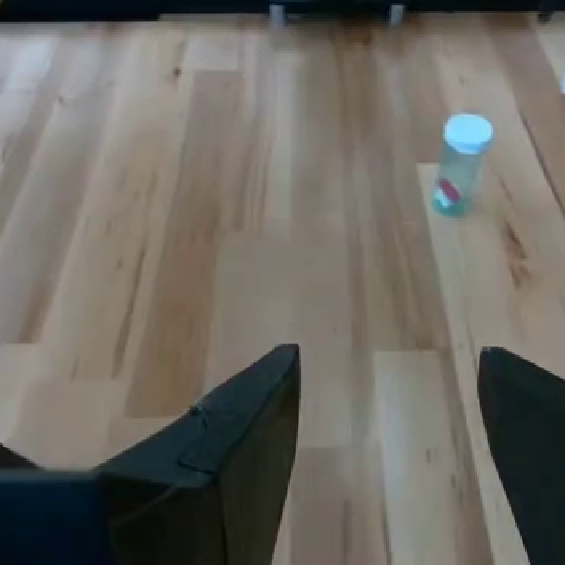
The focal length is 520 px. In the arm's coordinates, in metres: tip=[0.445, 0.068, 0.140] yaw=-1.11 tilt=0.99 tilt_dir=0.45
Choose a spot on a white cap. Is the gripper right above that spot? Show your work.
White cap: pixel (468, 127)
Spot straight below the gripper: (373, 527)
Gap right in the image ≈ 0.057 m
Gap up in the image ≈ 0.195 m
Image right, in the arm's axes = (cos(yaw), sin(yaw)) = (cos(-1.11), sin(-1.11)) = (0.445, -0.896)
Image up, in the arm's axes = (-sin(yaw), cos(yaw)) = (0.896, 0.445)
Move = gap right × image right + gap up × image up = 0.057 × (0.445, -0.896) + 0.195 × (0.896, 0.445) = (0.200, 0.036) m
New position = tip + move = (0.445, 0.068) + (0.200, 0.036) = (0.645, 0.104) m
Length of the move = √(0.200² + 0.036²) = 0.203 m
Lined up (within 0.02 m)? 0.203 ≥ 0.02, so no
